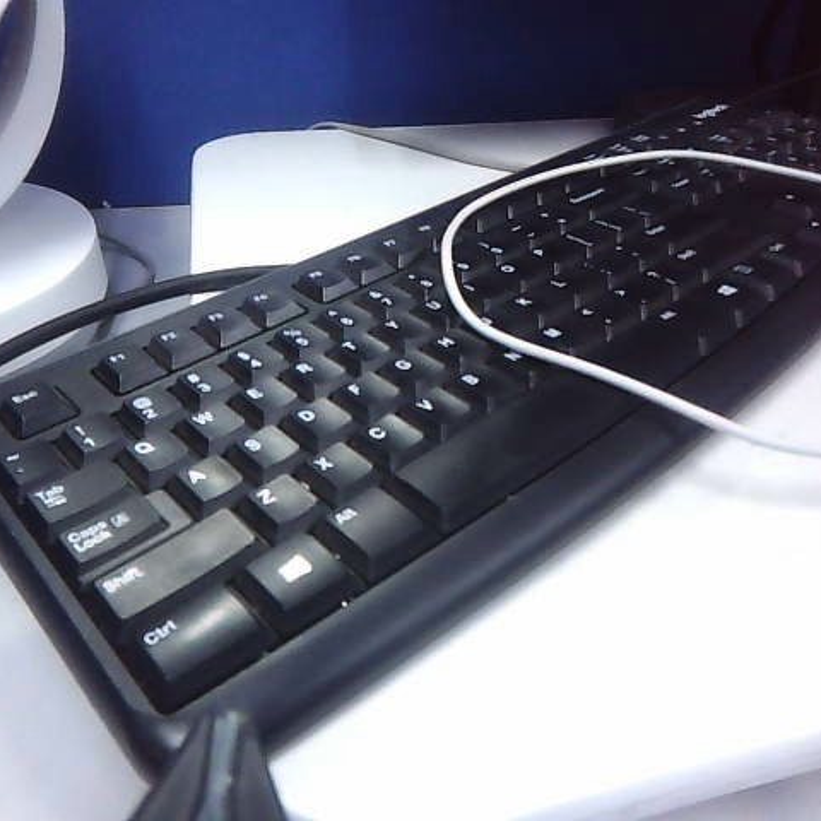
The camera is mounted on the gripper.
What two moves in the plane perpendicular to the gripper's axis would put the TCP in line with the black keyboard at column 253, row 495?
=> left by 0.2 cm; down by 2.6 cm
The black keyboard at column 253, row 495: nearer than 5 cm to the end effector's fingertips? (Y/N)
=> N
